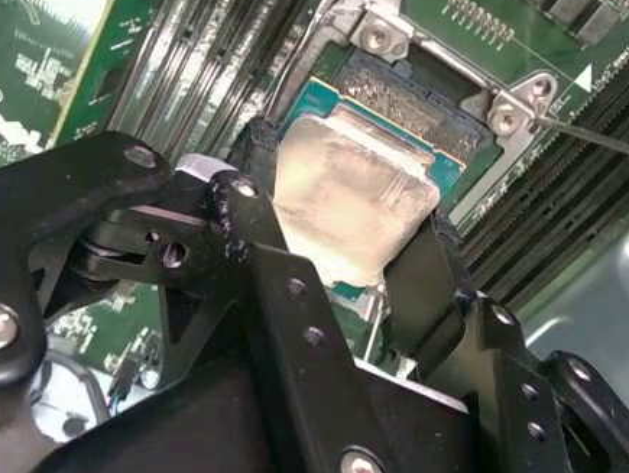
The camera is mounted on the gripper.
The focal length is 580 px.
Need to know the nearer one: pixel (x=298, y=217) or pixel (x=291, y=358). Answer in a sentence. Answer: The nearer one is pixel (x=291, y=358).
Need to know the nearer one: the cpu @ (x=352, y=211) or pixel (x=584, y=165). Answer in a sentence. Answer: The nearer one is the cpu @ (x=352, y=211).
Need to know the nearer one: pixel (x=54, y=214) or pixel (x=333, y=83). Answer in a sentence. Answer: The nearer one is pixel (x=54, y=214).
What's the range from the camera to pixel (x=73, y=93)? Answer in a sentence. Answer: That's 135mm.
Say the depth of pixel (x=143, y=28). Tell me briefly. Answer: Roughly 151mm.
